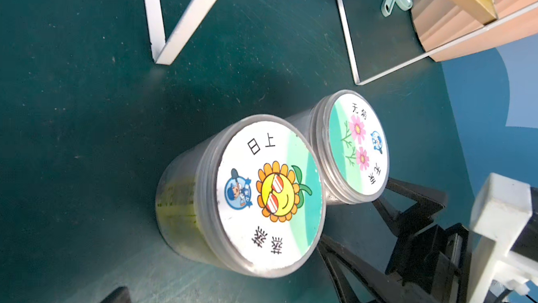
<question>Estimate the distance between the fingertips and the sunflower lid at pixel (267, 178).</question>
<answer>About 2.1 in.</answer>
